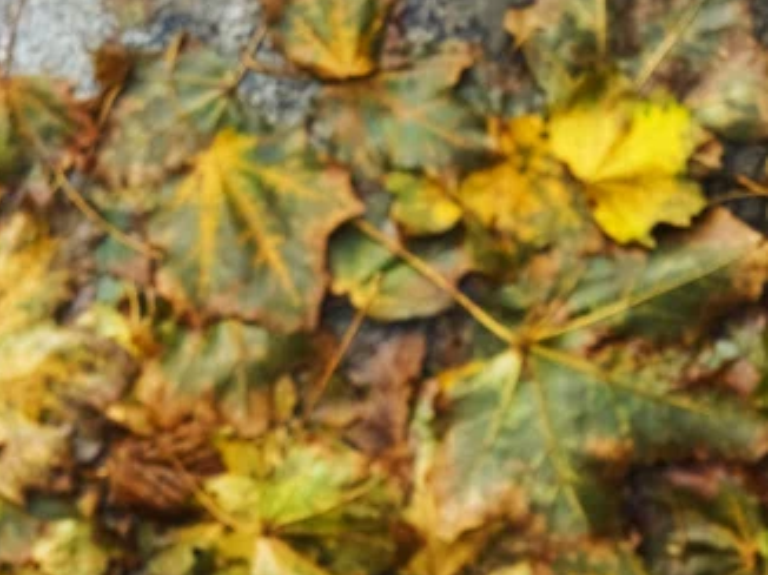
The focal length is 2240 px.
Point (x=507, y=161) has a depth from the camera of 86.3 cm.
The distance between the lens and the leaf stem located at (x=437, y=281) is 86.9 cm.
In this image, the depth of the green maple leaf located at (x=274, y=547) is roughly 85.9 cm.
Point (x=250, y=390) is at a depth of 86.3 cm.
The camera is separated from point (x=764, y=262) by 84.9 cm.
